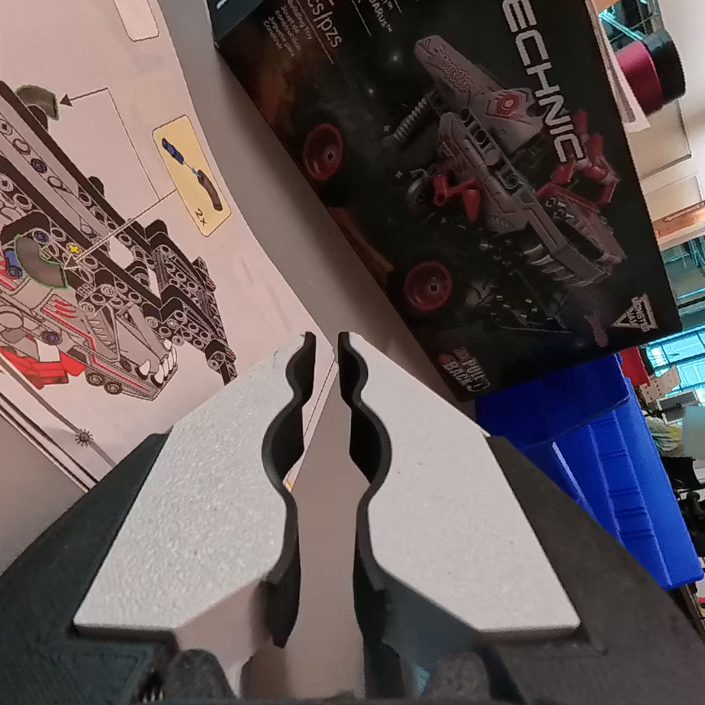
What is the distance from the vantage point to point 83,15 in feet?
0.462

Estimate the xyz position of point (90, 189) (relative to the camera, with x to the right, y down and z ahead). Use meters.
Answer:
(-0.069, -0.042, 0.136)

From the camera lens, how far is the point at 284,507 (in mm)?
78

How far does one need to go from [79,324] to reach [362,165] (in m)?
0.186

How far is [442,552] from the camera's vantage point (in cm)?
7.2

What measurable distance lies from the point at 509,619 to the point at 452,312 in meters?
0.268

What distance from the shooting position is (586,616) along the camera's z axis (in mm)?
64

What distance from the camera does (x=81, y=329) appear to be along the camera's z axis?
4.87 inches

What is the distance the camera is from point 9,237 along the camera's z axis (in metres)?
0.112

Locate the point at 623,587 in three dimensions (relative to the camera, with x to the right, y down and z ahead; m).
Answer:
(0.036, 0.032, 0.069)

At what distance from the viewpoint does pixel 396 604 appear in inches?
2.68

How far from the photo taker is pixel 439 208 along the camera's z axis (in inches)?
11.06

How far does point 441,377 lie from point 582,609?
29.5cm

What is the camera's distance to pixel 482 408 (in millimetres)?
399

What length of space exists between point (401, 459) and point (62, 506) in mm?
74

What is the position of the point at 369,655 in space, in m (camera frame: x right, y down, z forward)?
(0.006, 0.108, 0.176)
